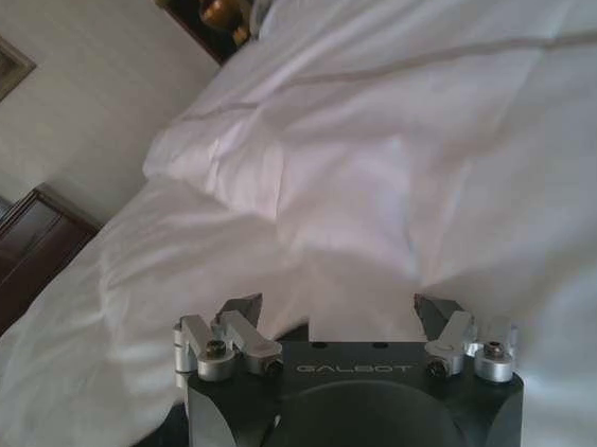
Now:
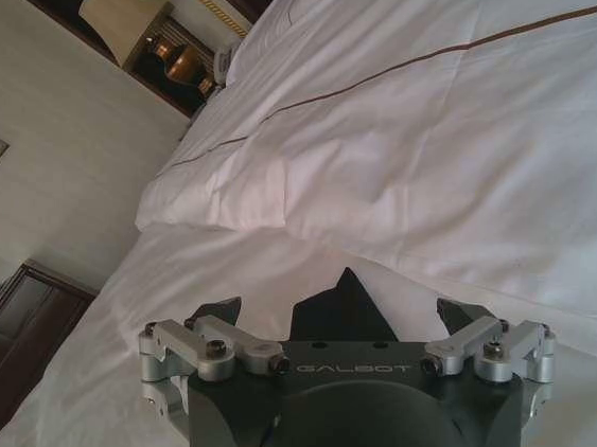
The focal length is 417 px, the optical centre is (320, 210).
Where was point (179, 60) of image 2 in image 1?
[216, 4]
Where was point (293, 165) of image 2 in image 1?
[294, 157]
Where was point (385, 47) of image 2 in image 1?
[434, 26]
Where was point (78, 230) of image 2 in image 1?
[94, 162]
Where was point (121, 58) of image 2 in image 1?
out of view
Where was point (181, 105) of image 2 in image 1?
[214, 50]
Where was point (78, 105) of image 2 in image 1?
[110, 34]
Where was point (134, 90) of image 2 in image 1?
[168, 28]
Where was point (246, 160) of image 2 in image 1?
[250, 133]
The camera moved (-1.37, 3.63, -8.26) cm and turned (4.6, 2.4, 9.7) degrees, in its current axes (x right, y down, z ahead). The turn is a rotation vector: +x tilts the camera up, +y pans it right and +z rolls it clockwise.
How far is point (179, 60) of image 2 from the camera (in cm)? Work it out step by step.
In image 1: (216, 4)
Lens distortion: small
With the camera's turn undone = (216, 4) rotated by (-4.6, -2.4, -9.7) degrees = (171, 63)
Shift in x = 171 - 179 = -8 px, too small to triangulate
Depth ≈ 217.2 cm
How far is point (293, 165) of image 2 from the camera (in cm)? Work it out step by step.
In image 1: (294, 157)
Lens distortion: small
With the camera's turn undone = (294, 157) rotated by (-4.6, -2.4, -9.7) degrees = (271, 197)
Shift in y = 197 - 165 = 32 px
Pixels from centre = 197 - 210 = -13 px
Depth = (focal length * move down - pixels from centre * move ahead) / shift = (417 * 3.63 - (-13) * (-8.26)) / 32 = (1513.71 - 107.38) / 32 = 1406.33 / 32 = 43.9 cm
